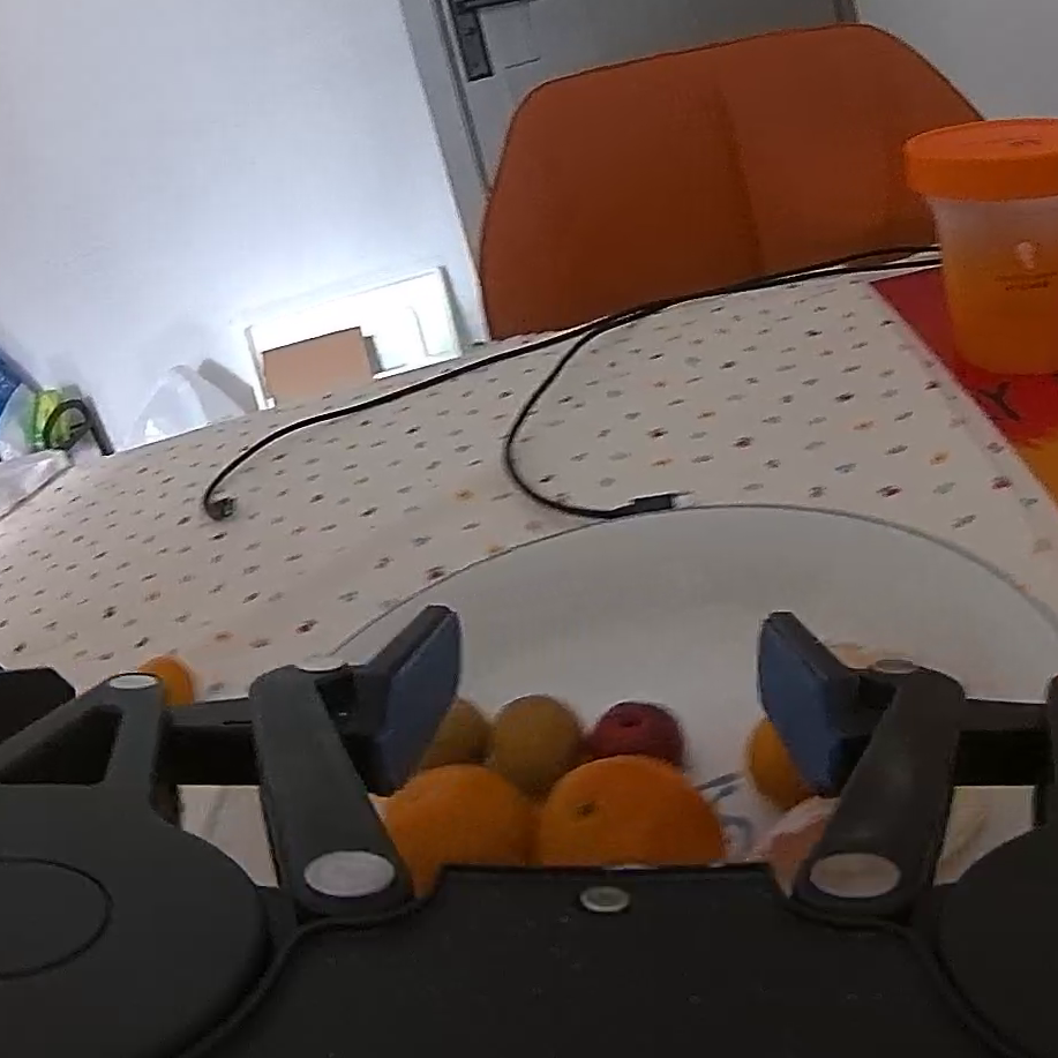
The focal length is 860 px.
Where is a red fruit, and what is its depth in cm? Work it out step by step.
Position in the image: (635, 728)
Edges: (593, 727), (682, 736)
Span in pixels = sqrt((682 - 593)**2 + (736 - 727)**2) = 89 px
Actual span ~ 2.2 cm
Distance = focal length * actual span / span in pixels = 860 * 2.2 / 89 = 21.3 cm
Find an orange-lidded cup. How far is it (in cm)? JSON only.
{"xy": [1013, 192], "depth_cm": 32.7}
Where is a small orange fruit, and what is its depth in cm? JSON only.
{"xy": [615, 811], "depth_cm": 16.0}
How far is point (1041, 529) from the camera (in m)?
0.26
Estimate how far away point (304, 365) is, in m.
1.76
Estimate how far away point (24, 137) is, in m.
1.54
